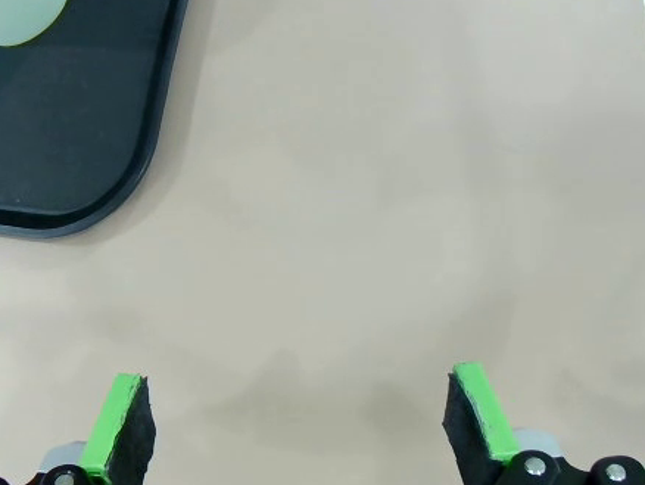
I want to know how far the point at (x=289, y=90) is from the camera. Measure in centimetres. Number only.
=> 28.0
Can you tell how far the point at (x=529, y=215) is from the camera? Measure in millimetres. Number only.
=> 276
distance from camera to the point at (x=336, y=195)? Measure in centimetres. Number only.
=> 27.2
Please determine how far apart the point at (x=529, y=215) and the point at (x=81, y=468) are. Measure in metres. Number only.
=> 0.251
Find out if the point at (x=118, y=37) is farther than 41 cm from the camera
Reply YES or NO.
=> NO
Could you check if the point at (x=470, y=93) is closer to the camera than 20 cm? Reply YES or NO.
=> NO
